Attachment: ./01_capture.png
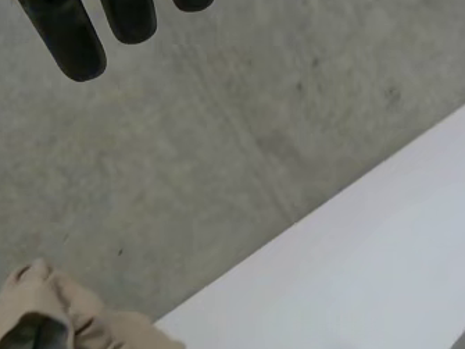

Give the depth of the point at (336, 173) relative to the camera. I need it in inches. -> 29.3
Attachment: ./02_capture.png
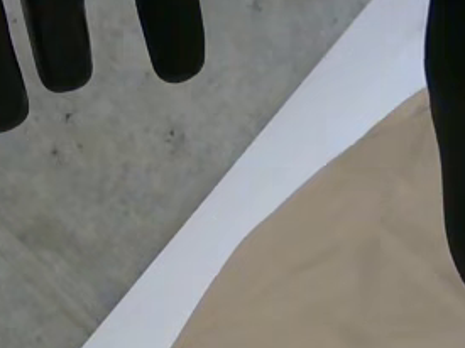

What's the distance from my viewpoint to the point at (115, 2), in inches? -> 28.3
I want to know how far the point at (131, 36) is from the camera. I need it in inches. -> 28.4
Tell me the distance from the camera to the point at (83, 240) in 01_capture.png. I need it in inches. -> 27.0
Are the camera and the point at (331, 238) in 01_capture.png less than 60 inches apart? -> Yep
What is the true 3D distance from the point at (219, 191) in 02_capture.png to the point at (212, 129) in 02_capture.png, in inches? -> 3.1
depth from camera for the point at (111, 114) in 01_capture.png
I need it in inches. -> 26.8
